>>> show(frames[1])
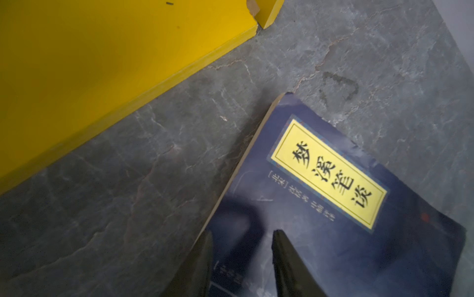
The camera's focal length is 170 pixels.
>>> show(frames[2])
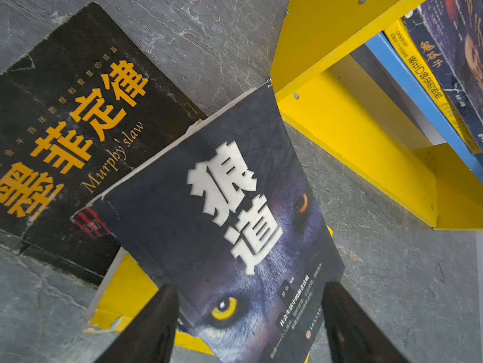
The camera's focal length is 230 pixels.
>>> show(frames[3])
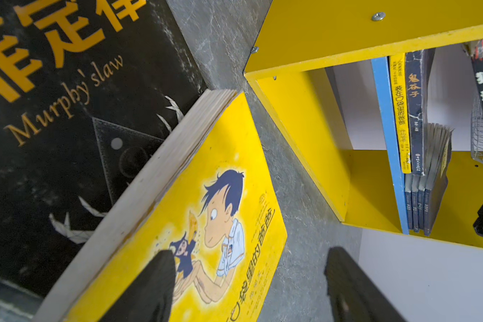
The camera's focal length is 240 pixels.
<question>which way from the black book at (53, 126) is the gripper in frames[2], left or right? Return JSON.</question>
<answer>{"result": "right"}</answer>
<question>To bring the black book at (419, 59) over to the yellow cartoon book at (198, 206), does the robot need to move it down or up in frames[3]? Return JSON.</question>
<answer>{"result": "down"}</answer>
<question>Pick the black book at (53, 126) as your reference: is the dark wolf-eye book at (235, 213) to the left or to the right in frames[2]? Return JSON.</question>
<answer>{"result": "right"}</answer>
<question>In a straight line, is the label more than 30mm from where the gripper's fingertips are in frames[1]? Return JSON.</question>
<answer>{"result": true}</answer>
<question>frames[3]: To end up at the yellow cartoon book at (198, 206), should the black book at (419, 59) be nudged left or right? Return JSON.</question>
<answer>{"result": "left"}</answer>
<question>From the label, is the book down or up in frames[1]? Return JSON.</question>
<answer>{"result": "down"}</answer>
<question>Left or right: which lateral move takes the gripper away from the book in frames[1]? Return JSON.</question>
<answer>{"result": "left"}</answer>
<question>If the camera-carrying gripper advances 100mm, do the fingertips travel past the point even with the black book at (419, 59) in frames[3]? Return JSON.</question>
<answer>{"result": false}</answer>
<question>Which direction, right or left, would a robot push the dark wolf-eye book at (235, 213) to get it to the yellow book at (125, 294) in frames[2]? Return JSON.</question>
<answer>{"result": "left"}</answer>
